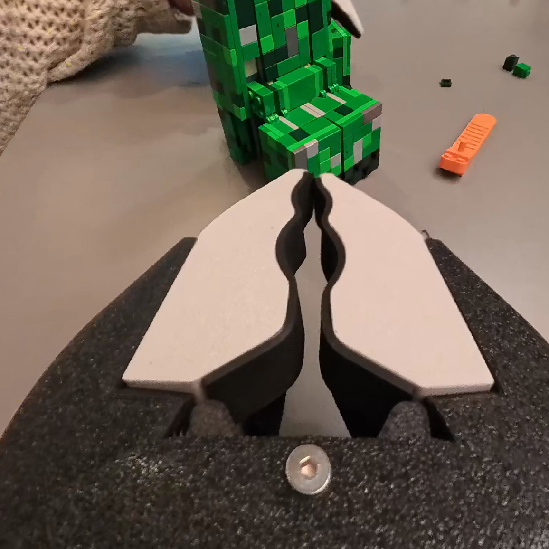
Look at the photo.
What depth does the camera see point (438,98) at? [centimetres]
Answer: about 27.3 centimetres
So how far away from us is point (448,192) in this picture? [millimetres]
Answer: about 219 millimetres
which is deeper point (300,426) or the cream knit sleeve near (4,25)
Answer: the cream knit sleeve near (4,25)
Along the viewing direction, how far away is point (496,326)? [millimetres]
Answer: about 72 millimetres
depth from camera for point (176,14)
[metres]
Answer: about 0.313 metres
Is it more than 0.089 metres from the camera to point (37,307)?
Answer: yes
